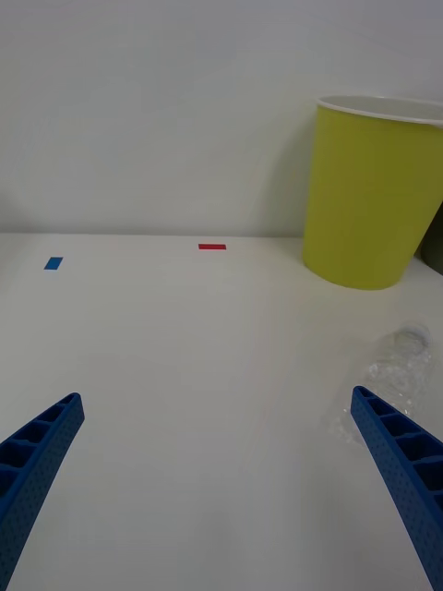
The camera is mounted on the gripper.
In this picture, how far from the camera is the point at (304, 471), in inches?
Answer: 11.4 inches.
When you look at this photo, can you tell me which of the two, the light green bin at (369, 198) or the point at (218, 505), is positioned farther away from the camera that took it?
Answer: The light green bin at (369, 198).
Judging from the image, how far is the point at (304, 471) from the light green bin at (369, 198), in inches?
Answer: 12.8 inches.
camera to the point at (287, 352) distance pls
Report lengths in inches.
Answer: 16.1 inches.
